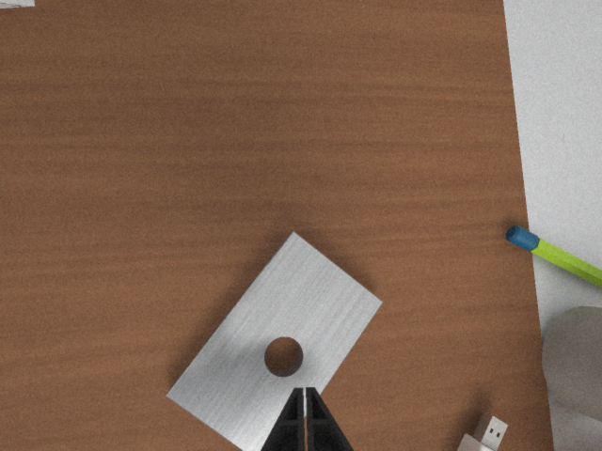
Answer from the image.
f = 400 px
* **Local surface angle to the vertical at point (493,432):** 90 degrees
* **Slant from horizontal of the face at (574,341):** 90 degrees
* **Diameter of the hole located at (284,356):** 0.6 inches
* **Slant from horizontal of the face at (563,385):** 90 degrees
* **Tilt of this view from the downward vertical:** 13 degrees
